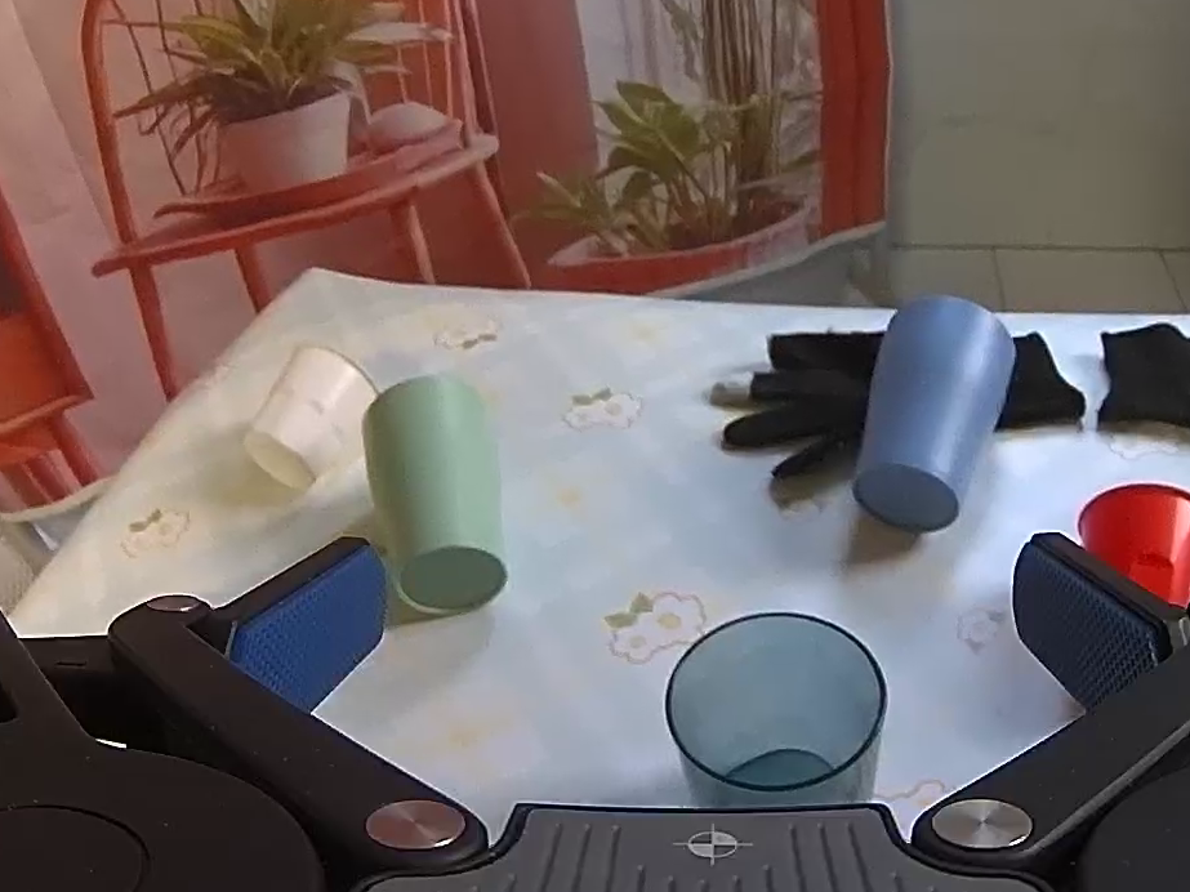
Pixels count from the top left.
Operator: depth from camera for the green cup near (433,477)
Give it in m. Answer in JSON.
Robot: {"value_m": 0.414}
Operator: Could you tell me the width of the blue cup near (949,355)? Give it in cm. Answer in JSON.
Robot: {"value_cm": 6.1}
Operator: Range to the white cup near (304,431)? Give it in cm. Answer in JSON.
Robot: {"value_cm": 47.1}
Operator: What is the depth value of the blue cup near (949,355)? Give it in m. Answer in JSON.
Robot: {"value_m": 0.444}
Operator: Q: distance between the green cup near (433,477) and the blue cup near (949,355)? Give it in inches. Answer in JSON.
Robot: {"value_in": 9.6}
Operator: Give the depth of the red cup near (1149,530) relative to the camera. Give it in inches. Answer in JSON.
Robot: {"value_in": 13.7}
